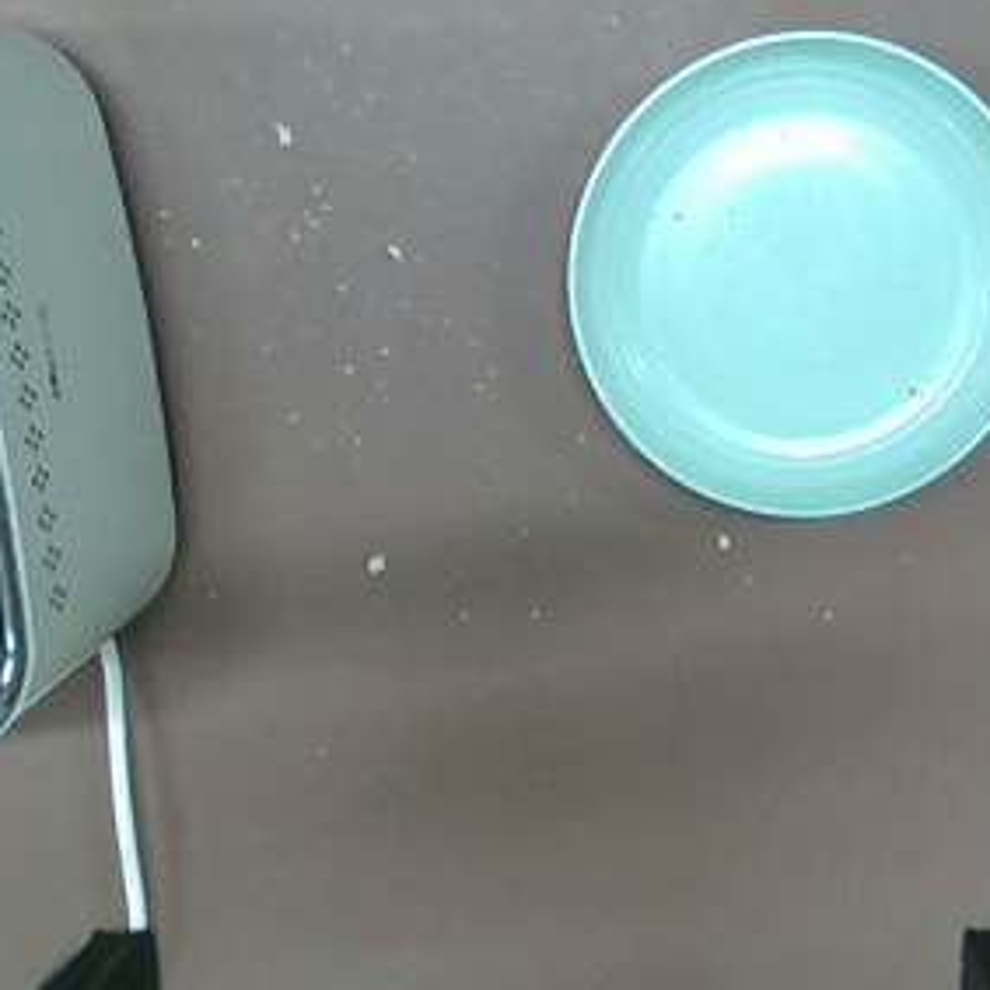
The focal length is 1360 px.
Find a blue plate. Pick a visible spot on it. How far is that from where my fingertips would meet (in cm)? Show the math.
Where the fingertips would meet: pixel (566, 958), depth ~ 16.4 cm
Blue plate: pixel (806, 239), depth ~ 57.0 cm
Ahead = object depth - fingertip depth = 57.0 - 16.4 = 40.6 cm
Right of the fingertips ~ 7.5 cm
Down from the fingertips ~ -14.9 cm
Total distance = sqrt(ahead**2 + right**2 + down**2) = sqrt(40.6**2 + 7.5**2 + (-14.9)**2) = 43.9 cm
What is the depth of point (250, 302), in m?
0.568
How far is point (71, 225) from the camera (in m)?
0.482
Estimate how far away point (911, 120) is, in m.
0.556
